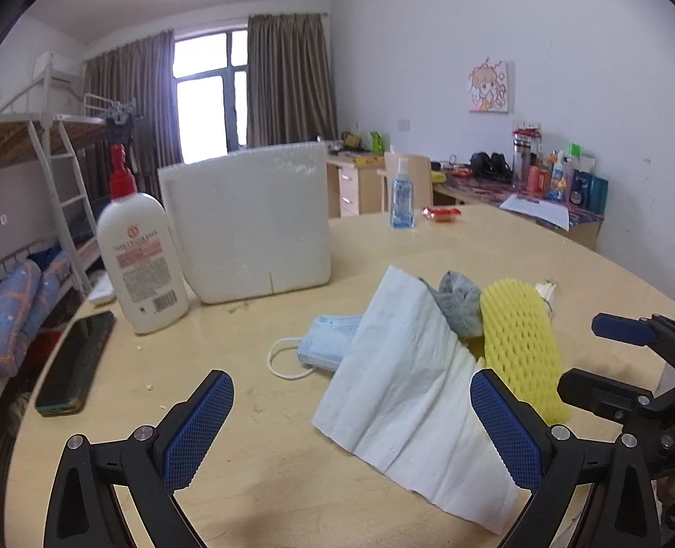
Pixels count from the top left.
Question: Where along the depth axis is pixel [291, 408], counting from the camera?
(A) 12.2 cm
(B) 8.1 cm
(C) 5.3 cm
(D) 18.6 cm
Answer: (D) 18.6 cm

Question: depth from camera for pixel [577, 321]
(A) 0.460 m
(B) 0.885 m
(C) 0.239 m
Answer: (C) 0.239 m

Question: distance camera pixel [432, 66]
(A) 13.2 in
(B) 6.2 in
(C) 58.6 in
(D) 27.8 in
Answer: (C) 58.6 in

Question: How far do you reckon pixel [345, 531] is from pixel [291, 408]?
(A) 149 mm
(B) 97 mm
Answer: (B) 97 mm

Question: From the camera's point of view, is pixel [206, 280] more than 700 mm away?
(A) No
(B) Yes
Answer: (A) No

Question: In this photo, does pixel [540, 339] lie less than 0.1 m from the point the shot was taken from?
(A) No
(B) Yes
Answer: (A) No

